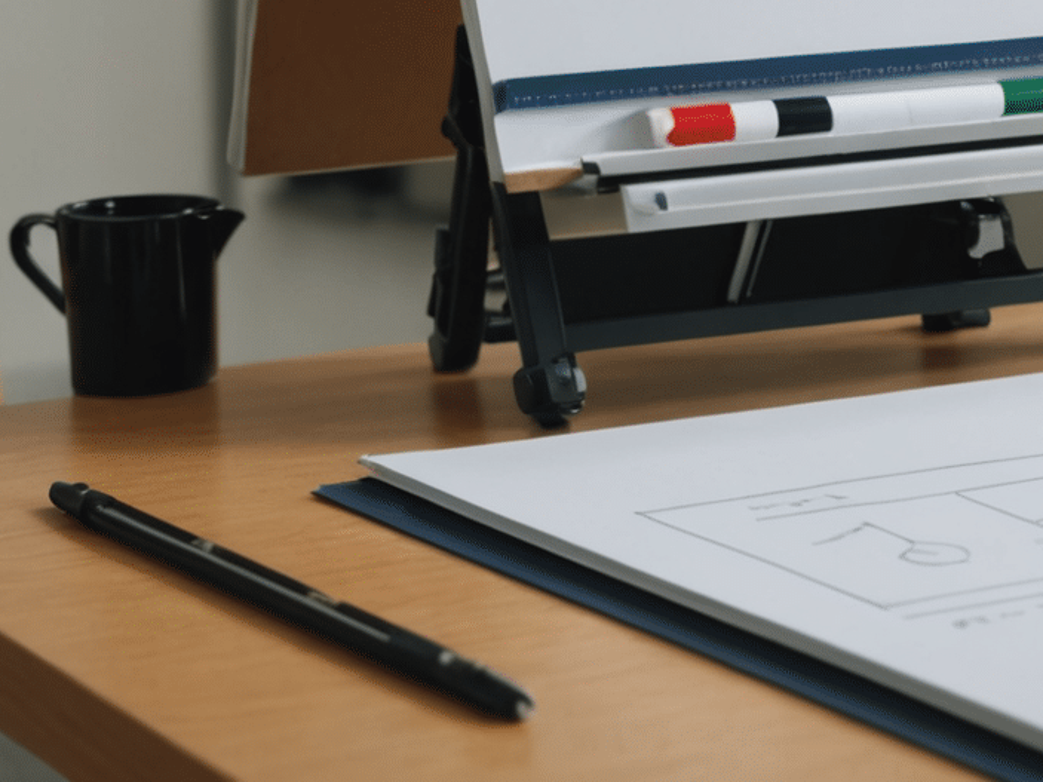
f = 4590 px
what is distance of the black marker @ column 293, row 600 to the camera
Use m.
That's 1.15 metres.
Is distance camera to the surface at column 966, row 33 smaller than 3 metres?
yes
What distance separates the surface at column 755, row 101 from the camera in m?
Looks like 1.38 metres.
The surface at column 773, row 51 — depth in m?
1.40 metres, roughly.
